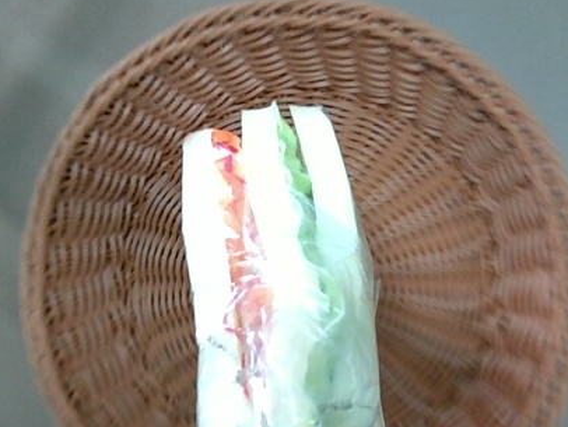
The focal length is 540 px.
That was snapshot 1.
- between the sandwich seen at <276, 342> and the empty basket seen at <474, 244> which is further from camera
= empty basket
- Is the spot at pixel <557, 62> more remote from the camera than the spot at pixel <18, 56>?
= No
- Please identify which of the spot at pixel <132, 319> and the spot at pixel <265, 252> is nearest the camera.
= spot at pixel <265, 252>
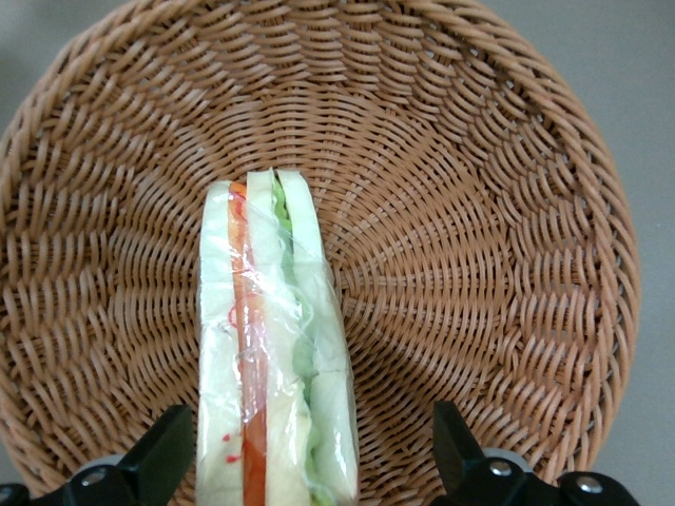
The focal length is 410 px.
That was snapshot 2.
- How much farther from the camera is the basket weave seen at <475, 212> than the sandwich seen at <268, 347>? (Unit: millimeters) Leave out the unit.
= 83
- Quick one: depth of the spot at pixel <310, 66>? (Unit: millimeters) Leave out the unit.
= 209
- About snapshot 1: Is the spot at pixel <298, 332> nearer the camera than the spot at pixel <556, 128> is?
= Yes
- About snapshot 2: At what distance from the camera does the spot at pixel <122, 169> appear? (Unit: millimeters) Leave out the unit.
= 215
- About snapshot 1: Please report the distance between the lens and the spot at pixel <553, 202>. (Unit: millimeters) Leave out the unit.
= 250
